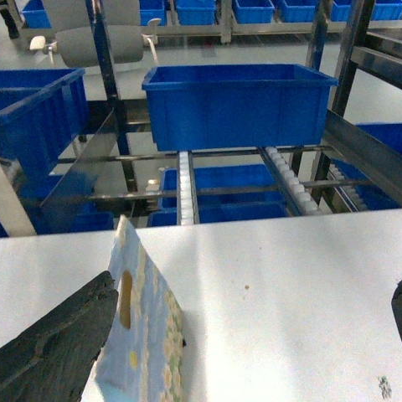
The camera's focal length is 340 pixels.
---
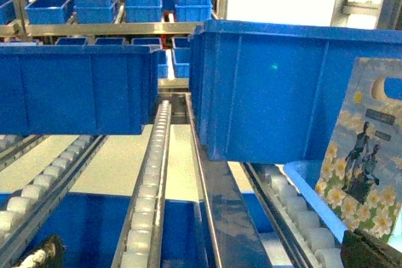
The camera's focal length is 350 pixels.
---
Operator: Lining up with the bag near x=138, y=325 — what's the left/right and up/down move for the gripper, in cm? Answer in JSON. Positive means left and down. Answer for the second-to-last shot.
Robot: {"left_cm": 7.1, "down_cm": 11.8}
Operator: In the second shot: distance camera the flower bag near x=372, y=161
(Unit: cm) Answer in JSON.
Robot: {"estimate_cm": 29.5}
